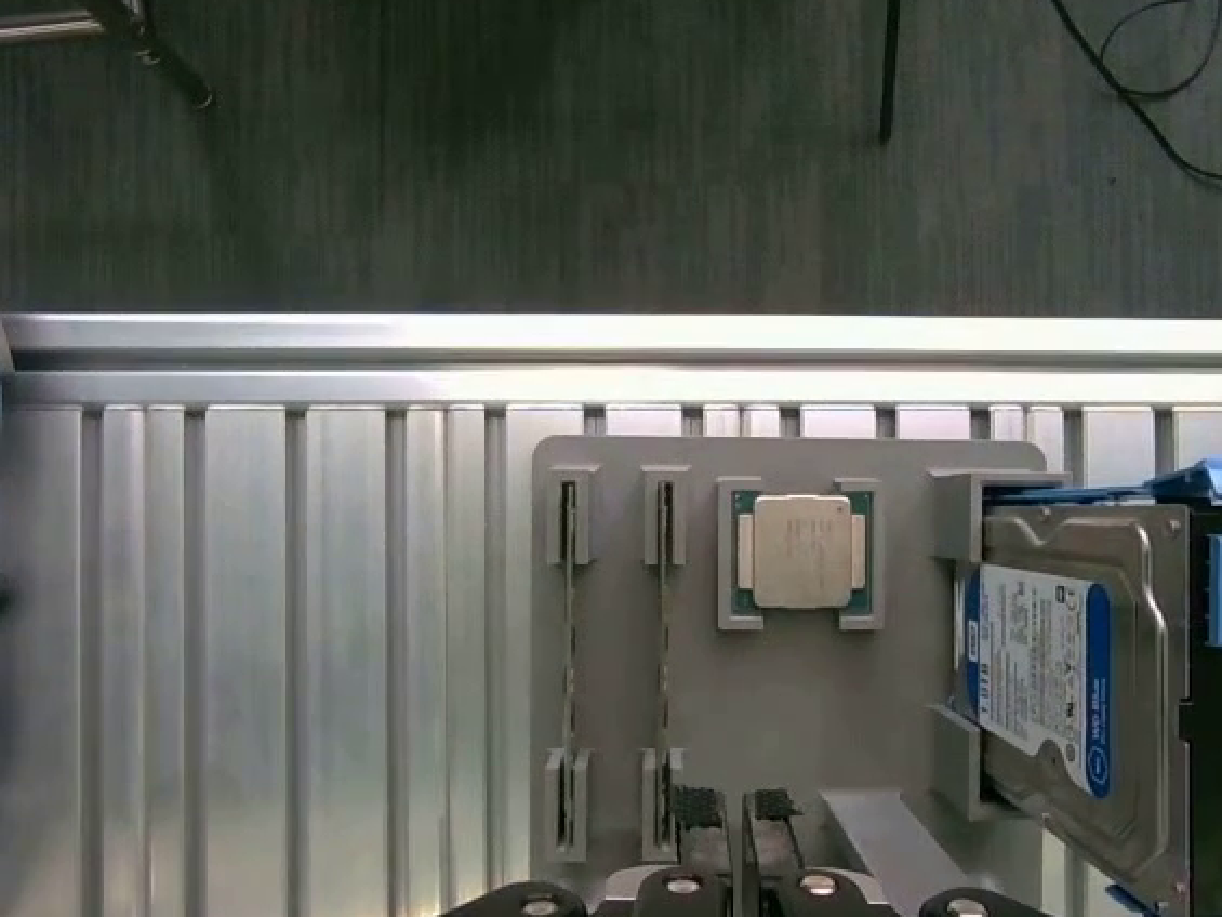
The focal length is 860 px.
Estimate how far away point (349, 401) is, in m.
0.341
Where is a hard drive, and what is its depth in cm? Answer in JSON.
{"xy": [1121, 725], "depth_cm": 22.0}
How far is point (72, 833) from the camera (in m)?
0.333
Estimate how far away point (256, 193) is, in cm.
116.0
